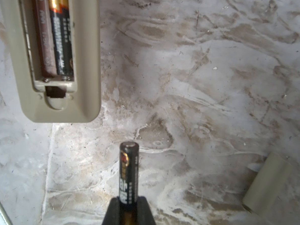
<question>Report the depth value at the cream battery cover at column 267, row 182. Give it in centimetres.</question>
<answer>I'd estimate 16.0 cm.</answer>
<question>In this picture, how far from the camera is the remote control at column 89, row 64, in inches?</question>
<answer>Around 3.8 in.</answer>
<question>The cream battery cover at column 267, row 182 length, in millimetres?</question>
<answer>About 59 mm.</answer>
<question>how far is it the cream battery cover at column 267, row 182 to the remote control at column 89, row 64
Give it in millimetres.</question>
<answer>Approximately 188 mm.</answer>
